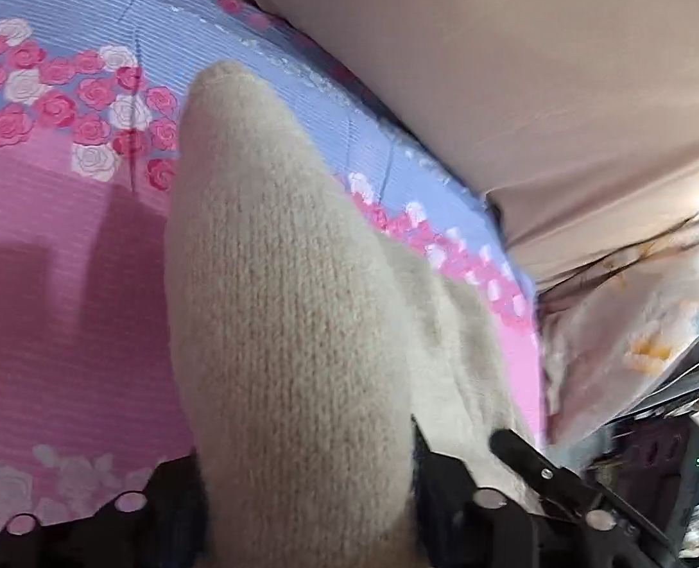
What's the distance from my viewpoint to the beige cloth at pixel <502, 33>? No need to be exact.
Approximately 355 mm.
Along the viewing direction, how far away is the cream knitted garment at pixel <284, 354>? No need to be exact.
Maybe 81 mm.
Can you estimate how far pixel <350, 156> is from the cream knitted garment at pixel <284, 354>? No need to be exact.
370 mm
Checking: how far is pixel <81, 434> from my camera right now? No need to be exact.
I'd estimate 142 mm.
What's the distance from my viewpoint to pixel <138, 48>? No need to be exact.
Maybe 247 mm.
From the camera, how far is pixel <33, 173>? No need to be exact.
I'd say 159 mm.
I'm trying to tell which is farther from the camera, pixel <201, 327> or pixel <350, 156>.
The more distant is pixel <350, 156>.
